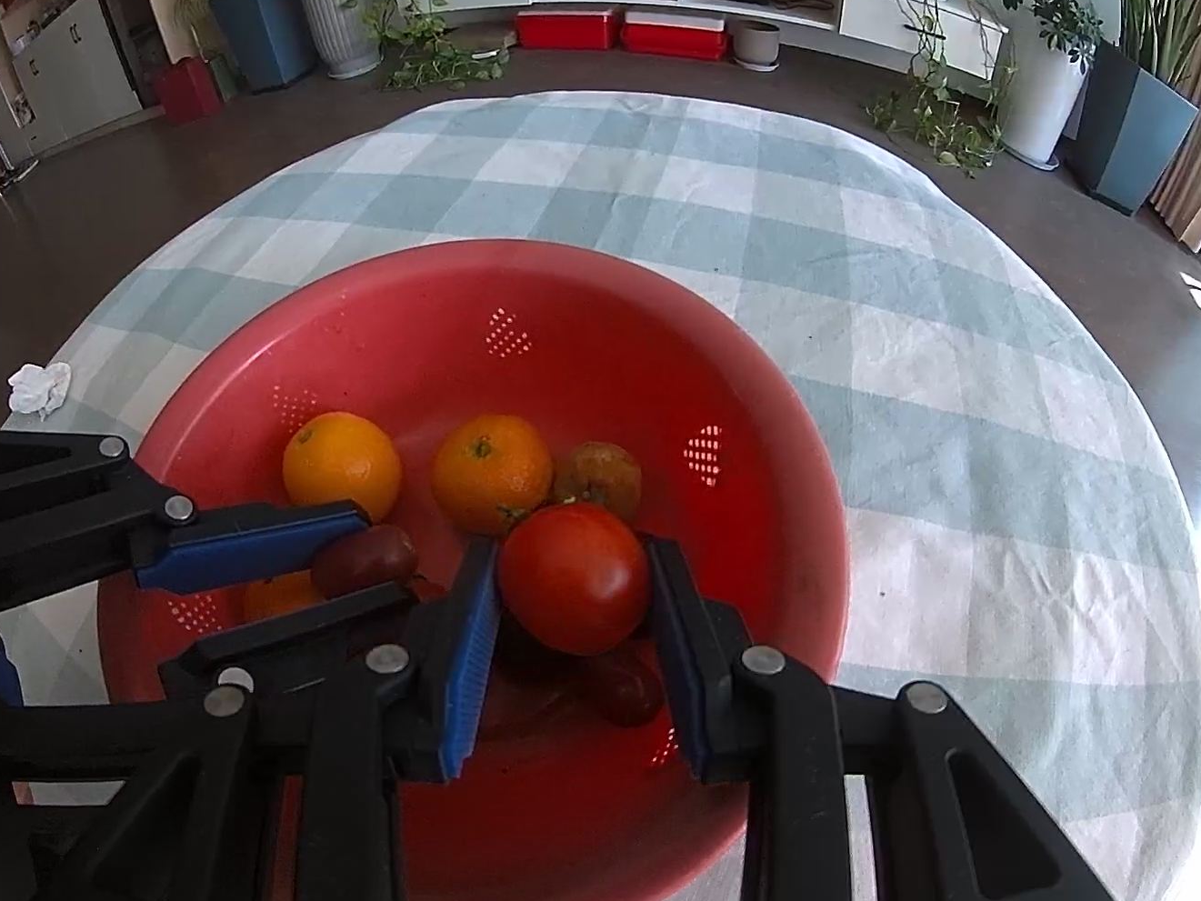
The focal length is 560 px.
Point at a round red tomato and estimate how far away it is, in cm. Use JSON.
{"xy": [571, 565], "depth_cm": 10.4}
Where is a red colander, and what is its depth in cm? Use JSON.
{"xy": [571, 824], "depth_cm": 9.8}
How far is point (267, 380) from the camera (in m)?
0.167
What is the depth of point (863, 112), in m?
1.364
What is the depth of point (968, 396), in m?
0.196
